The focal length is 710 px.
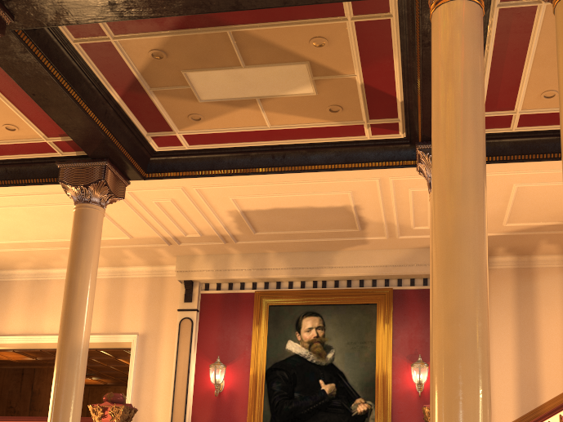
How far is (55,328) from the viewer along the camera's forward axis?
13932 millimetres

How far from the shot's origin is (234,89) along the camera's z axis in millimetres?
7802

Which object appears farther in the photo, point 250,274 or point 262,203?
point 250,274

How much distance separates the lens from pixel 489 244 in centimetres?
1209

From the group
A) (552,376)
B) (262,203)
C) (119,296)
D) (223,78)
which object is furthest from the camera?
(119,296)

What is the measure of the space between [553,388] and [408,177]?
193 inches

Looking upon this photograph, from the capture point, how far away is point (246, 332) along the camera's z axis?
1287 cm

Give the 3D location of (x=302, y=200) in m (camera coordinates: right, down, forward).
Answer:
(0.32, -0.14, 10.70)

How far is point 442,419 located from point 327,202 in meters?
6.87

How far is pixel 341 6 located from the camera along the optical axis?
6.51 meters

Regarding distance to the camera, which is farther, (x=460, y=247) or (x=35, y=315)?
(x=35, y=315)

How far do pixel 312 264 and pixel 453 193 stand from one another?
830 centimetres

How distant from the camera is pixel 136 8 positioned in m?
6.20

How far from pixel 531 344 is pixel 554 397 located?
3.30ft

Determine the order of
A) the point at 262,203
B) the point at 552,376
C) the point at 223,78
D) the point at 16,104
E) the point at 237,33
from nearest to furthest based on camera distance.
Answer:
the point at 237,33 < the point at 223,78 < the point at 16,104 < the point at 262,203 < the point at 552,376

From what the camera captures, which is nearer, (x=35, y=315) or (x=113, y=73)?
(x=113, y=73)

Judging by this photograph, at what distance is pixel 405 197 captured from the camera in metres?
10.4

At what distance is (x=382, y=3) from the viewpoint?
6.45m

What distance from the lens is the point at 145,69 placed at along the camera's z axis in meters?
7.56

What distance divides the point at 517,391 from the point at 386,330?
98.1 inches

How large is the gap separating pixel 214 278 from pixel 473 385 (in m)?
9.32

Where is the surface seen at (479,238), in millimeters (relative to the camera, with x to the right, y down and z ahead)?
(1225, 171, 4367)

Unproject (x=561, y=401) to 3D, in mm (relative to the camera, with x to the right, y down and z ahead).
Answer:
(4792, 3192, 11490)
